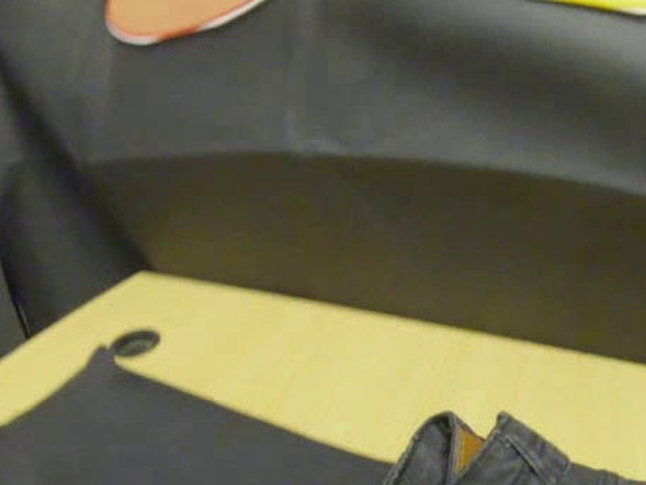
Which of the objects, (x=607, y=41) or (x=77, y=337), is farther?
(x=77, y=337)

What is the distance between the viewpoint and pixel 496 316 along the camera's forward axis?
423mm

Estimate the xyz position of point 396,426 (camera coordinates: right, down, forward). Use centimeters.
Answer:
(5.2, 15.2, 30.5)

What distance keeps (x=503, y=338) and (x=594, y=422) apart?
15.0 cm

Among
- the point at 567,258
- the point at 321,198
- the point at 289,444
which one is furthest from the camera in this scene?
the point at 321,198

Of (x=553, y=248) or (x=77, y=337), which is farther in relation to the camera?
(x=77, y=337)

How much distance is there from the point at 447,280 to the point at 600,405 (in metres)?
0.20

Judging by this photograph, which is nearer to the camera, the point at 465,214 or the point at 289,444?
the point at 289,444

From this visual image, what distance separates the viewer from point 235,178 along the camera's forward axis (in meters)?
0.45

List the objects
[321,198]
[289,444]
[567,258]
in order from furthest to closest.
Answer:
[321,198], [567,258], [289,444]

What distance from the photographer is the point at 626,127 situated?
0.963ft

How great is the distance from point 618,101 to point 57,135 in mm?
580

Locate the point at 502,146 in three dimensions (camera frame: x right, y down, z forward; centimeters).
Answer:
(14.0, -9.6, 34.6)

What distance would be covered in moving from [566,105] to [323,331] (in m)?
0.33

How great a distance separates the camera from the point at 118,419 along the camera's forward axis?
29.8 centimetres

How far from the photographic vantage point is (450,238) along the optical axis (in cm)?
40.4

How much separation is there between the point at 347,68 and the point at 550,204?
221 millimetres

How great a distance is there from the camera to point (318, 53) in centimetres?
38.7

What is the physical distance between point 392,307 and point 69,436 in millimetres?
343

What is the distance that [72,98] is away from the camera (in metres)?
0.44

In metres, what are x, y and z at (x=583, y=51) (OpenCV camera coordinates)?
(0.188, -0.188, 0.291)

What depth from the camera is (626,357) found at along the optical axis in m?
0.37

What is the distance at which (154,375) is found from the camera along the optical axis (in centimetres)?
38.0
